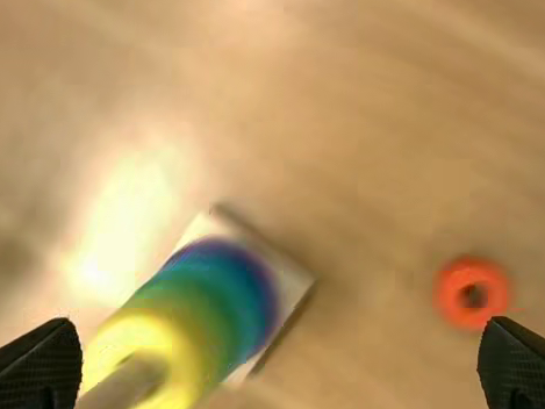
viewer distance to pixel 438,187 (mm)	288
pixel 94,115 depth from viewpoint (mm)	315
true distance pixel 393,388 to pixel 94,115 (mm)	274
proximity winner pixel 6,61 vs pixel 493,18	pixel 493,18
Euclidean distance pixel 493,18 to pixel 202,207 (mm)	225
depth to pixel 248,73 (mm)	299
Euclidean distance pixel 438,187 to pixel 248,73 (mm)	145
